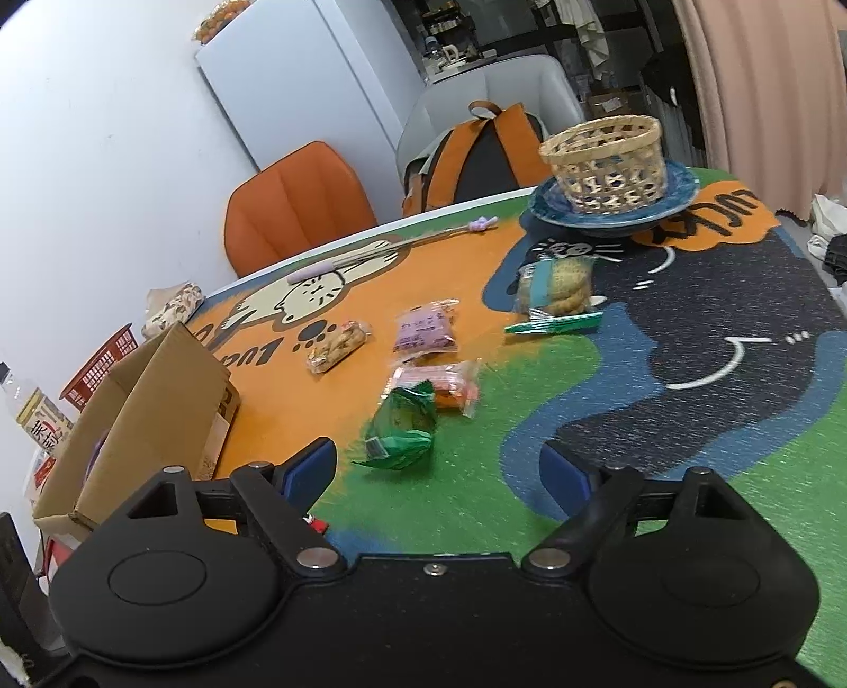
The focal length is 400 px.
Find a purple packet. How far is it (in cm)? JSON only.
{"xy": [426, 333], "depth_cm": 26.8}
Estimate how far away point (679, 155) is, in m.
1.270
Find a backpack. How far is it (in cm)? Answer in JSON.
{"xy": [476, 154], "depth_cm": 68.7}
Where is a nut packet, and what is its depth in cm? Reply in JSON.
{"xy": [335, 347], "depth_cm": 32.2}
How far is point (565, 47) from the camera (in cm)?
220.6
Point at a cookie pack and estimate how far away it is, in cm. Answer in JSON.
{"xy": [556, 288], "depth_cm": 24.8}
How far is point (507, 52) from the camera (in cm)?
233.7
